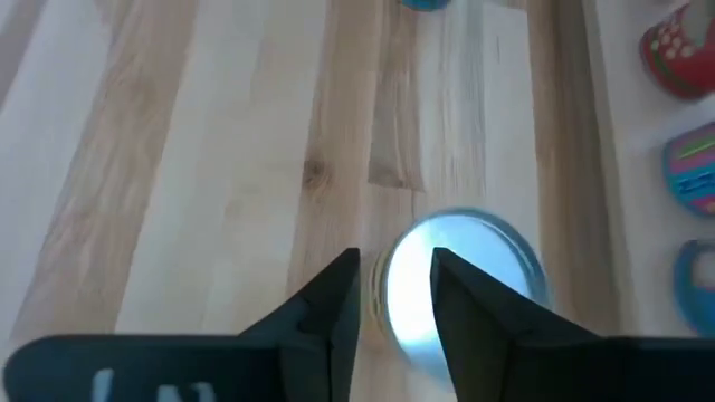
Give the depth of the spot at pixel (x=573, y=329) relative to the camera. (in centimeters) About 6.1 cm from the camera.
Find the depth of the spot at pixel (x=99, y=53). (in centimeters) Roughly 22.4 cm.
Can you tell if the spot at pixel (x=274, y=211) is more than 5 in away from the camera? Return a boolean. True
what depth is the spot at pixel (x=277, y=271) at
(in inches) Roughly 8.4 in.
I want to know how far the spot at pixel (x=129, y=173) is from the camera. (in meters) Close to 0.210 m.
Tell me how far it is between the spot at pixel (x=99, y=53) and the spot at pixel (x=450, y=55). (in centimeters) roughly 24.2 cm
